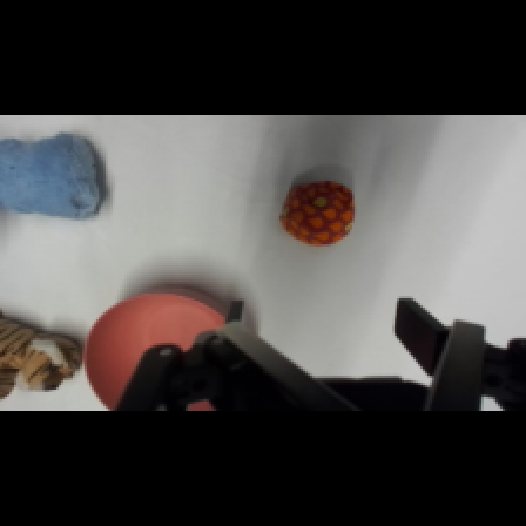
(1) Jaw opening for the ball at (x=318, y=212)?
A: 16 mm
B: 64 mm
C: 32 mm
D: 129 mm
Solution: B: 64 mm
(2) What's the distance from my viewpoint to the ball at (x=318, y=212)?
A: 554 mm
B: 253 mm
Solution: B: 253 mm
